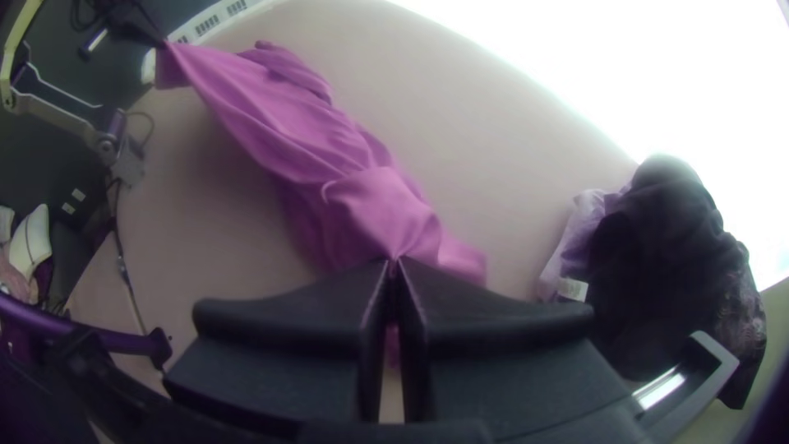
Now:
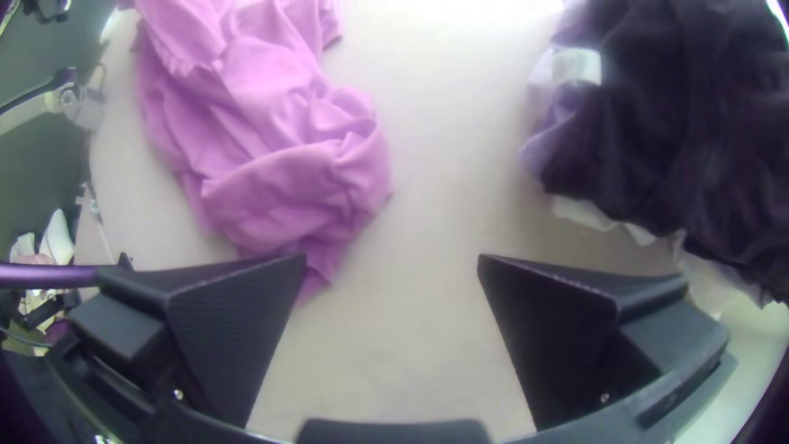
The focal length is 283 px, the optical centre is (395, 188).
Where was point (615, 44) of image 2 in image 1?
[599, 280]
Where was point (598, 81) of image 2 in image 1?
[583, 301]
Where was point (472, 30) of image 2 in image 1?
[507, 227]
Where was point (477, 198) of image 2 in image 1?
hidden
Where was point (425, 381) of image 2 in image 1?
out of view
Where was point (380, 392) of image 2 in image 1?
out of view
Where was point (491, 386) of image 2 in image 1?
out of view
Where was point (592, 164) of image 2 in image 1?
hidden
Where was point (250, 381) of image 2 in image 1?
on the gripper
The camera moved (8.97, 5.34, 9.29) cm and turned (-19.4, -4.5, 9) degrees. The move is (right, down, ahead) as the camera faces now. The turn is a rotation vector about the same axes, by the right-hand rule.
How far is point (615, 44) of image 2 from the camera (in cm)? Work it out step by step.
Same point in image 1: (599, 280)
Lens distortion: too large to triangulate
Depth ≈ 9.0 cm
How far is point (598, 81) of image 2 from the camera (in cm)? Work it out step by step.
Same point in image 1: (583, 301)
Lens distortion: too large to triangulate
Depth ≈ 9.8 cm
